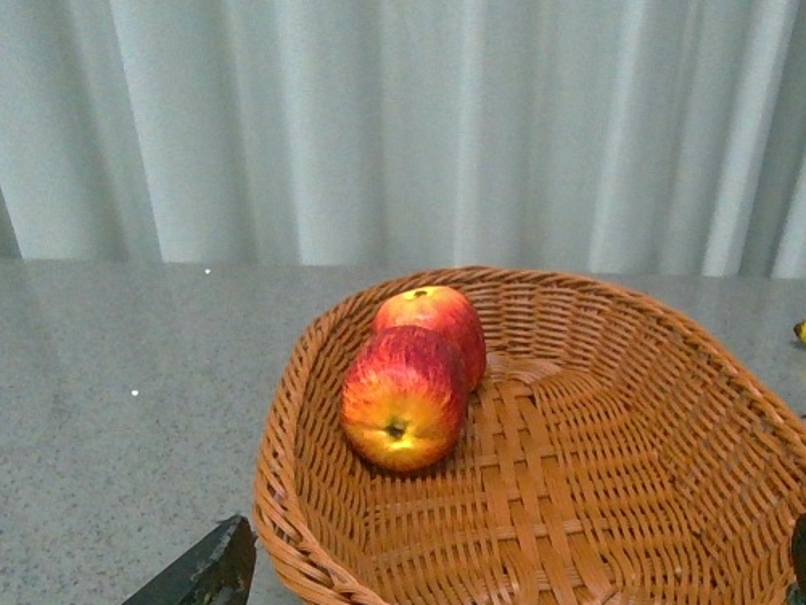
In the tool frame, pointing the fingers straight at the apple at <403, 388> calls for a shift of 34mm left and 84mm down.
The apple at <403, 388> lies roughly 210mm from the fingertips.
